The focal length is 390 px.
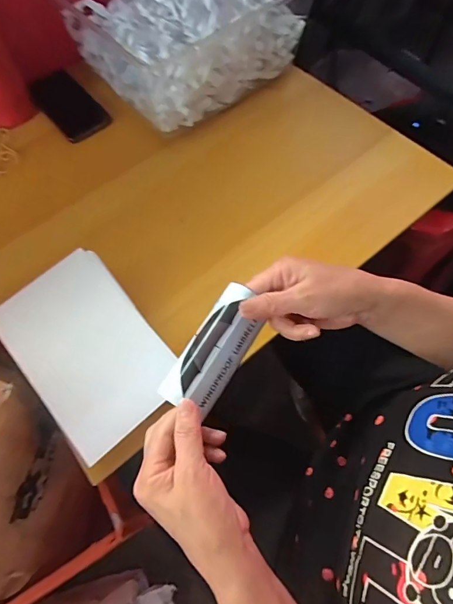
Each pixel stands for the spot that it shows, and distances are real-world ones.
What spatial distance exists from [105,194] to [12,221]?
5.57 inches

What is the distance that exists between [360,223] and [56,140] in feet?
1.518

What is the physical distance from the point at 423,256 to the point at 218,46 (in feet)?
1.482

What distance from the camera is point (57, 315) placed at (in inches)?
16.44

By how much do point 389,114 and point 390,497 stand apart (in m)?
0.670

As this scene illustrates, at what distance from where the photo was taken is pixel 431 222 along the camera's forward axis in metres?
0.653

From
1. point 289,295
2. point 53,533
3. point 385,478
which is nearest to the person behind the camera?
point 385,478

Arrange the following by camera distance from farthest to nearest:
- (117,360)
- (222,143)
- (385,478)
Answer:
(222,143), (117,360), (385,478)

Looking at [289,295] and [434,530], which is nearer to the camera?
[434,530]

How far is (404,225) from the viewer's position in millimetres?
524

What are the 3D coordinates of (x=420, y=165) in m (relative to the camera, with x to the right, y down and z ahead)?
(0.270, -0.192, 0.556)

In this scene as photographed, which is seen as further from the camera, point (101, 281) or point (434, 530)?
point (101, 281)

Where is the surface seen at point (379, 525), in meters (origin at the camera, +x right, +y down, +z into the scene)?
(0.097, 0.143, 0.266)

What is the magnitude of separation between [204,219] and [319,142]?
0.758ft

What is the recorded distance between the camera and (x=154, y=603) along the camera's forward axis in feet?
2.233

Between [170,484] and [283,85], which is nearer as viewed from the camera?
[170,484]

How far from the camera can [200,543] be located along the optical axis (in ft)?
0.899

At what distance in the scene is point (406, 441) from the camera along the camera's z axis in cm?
29.3

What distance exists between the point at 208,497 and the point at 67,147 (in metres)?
0.521

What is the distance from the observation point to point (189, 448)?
29.8cm

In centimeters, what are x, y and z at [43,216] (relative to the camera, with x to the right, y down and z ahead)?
(-26.7, -12.6, 54.6)

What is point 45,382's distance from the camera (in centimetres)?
39.1

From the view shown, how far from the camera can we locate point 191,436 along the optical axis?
305 millimetres
